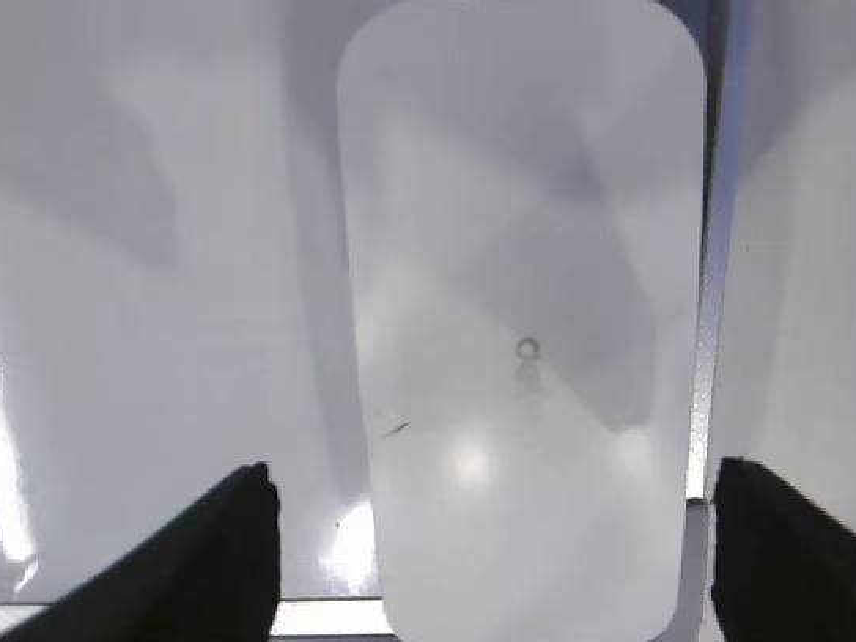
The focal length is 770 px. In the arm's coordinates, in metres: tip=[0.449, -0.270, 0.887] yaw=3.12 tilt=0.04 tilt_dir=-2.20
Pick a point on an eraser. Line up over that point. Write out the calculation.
Eraser: pixel (523, 323)
Spot straight below the gripper: (489, 436)
Gap right in the picture ≈ 0.007 m
Gap up in the picture ≈ 0.021 m
Picture right, in the arm's axes = (cos(yaw), sin(yaw)) = (cos(3.12), sin(3.12)) = (-1.000, 0.022)
Picture up, in the arm's axes = (-sin(yaw), cos(yaw)) = (-0.022, -1.000)
Move = gap right × picture right + gap up × picture up = 0.007 × (-1.000, 0.022) + 0.021 × (-0.022, -1.000) = (-0.007, -0.021) m
Goal = tip + move = (0.449, -0.270) + (-0.007, -0.021) = (0.442, -0.291) m
Distance to move = √((-0.007)² + (-0.021)²) = 0.022 m
Lined up already (within 0.02 m)? 0.022 ≥ 0.02, so no
